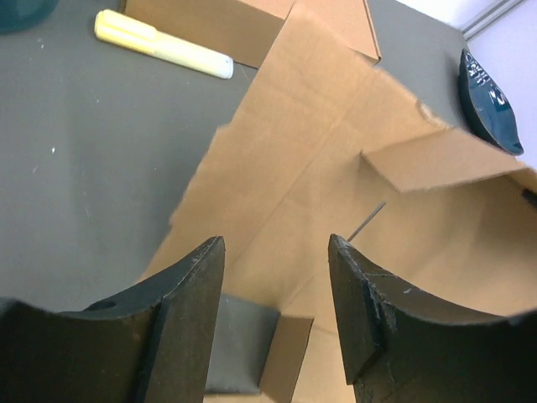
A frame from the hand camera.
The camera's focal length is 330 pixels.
How far must the jaws travel forward to reach the level of the yellow marker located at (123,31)? Tell me briefly. -> About 19.0 cm.
How far are the fingers' ends from the box located at (237,28)? Tell me briefly. -> My estimate: 23.5 cm.
Could you tell me how far to the left or right the yellow marker is from the fingers? Tell me briefly. -> That's 12.3 cm left.
